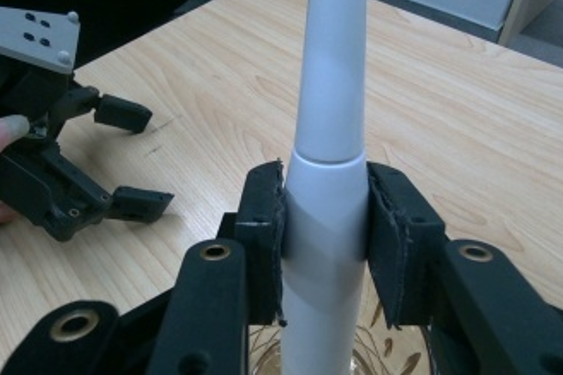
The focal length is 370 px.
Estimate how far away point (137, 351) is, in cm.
6.3
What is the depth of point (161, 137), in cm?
30.9
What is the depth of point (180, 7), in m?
1.433
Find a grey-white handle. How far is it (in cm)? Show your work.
Position in the image: (331, 119)
Edge pixels: (288, 168), (367, 171)
Apparent size = √((367 - 288)² + (171 - 168)²) = 79 px
True size ≈ 1.8 cm
Depth = focal length × true size / apparent size = 370 × 1.8 / 79 = 8.4 cm
